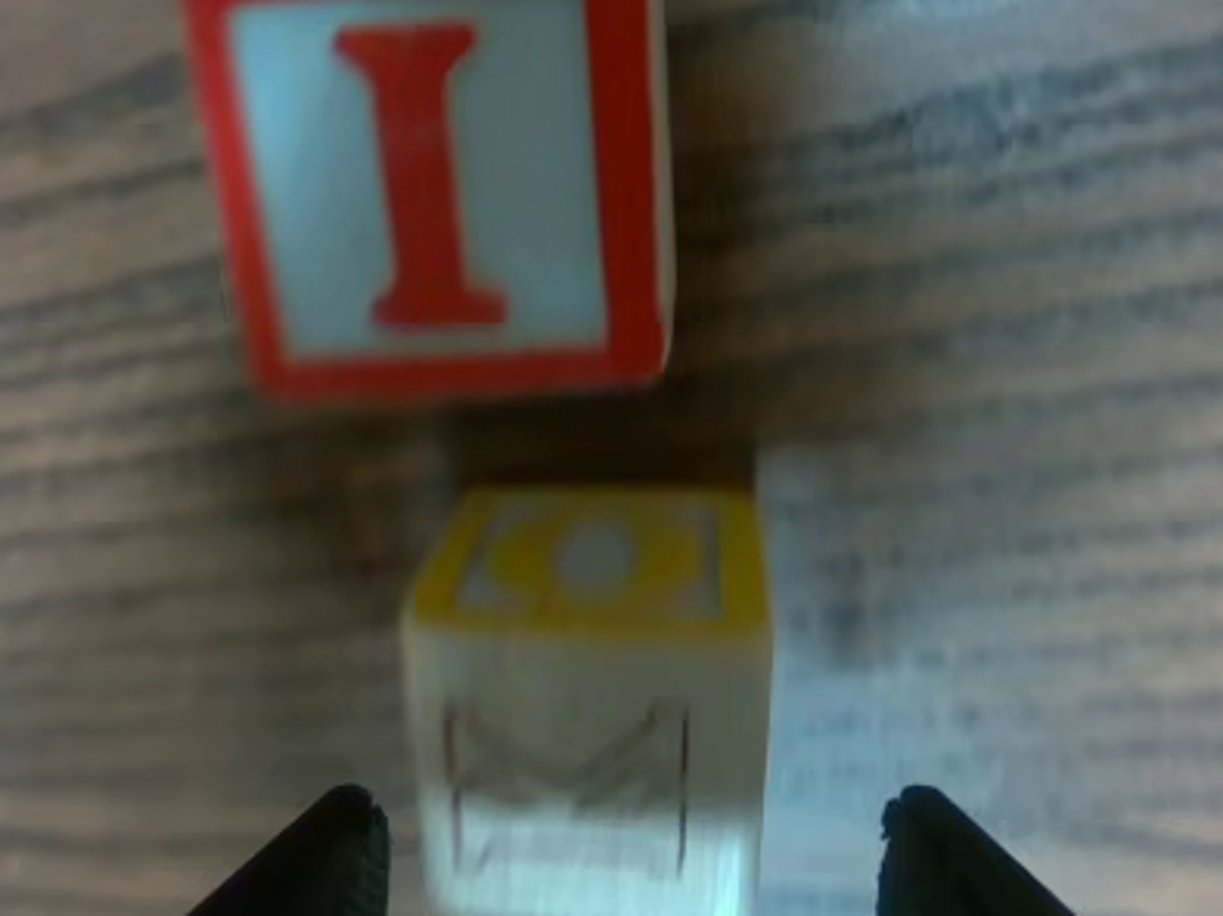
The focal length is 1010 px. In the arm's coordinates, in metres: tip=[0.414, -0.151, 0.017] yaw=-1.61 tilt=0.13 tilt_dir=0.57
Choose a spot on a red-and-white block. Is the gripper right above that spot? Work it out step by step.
Red-and-white block: pixel (423, 54)
Spot straight below the gripper: (607, 843)
Error right in the picture ≈ -0.012 m
Error up in the picture ≈ 0.069 m
Picture right, in the arm's axes = (cos(yaw), sin(yaw)) = (cos(-1.61), sin(-1.61)) = (-0.039, -0.999)
Picture up, in the arm's axes = (-sin(yaw), cos(yaw)) = (0.999, -0.039)
Move = error right · picture right + error up · picture up = -0.012 · (-0.039, -0.999) + 0.069 · (0.999, -0.039) = (0.069, 0.009) m
Target = tip + move = (0.414, -0.151) + (0.069, 0.009) = (0.483, -0.142) m
Length of the move = √(0.069² + 0.009²) = 0.070 m
Lined up (within 0.02 m)? 0.070 ≥ 0.02, so no
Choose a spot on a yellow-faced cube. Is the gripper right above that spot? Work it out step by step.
Yellow-faced cube: pixel (591, 622)
Spot straight below the gripper: (607, 843)
Error right in the picture ≈ -0.001 m
Error up in the picture ≈ 0.027 m
Picture right, in the arm's axes = (cos(yaw), sin(yaw)) = (cos(-1.61), sin(-1.61)) = (-0.039, -0.999)
Picture up, in the arm's axes = (-sin(yaw), cos(yaw)) = (0.999, -0.039)
Move = error right · picture right + error up · picture up = -0.001 · (-0.039, -0.999) + 0.027 · (0.999, -0.039) = (0.027, 0.000) m
Target = tip + move = (0.414, -0.151) + (0.027, 0.000) = (0.441, -0.151) m
Length of the move = √(0.027² + 0.000²) = 0.027 m
Lined up (within 0.02 m)? 0.027 ≥ 0.02, so no
